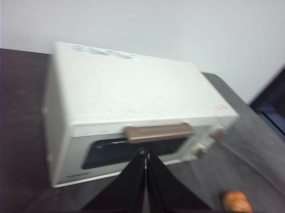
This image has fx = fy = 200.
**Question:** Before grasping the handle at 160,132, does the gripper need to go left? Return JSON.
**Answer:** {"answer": false}

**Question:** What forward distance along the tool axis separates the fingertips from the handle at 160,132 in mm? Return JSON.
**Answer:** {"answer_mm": 186}

